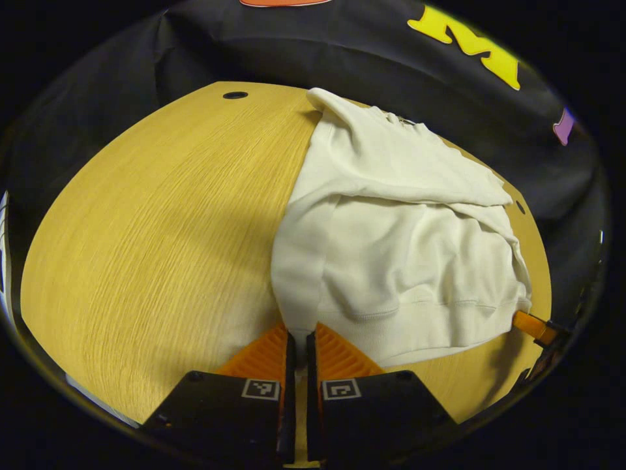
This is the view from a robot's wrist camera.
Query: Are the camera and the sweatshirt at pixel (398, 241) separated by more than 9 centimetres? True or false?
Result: true
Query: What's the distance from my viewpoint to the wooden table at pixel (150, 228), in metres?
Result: 0.145 metres
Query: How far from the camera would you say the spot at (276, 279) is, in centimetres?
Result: 14.2 centimetres
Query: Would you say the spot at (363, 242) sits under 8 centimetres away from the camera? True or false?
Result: false
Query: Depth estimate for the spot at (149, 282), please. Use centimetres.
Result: 12.2 centimetres
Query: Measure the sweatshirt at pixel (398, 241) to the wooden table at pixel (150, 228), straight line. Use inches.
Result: 8.7 inches
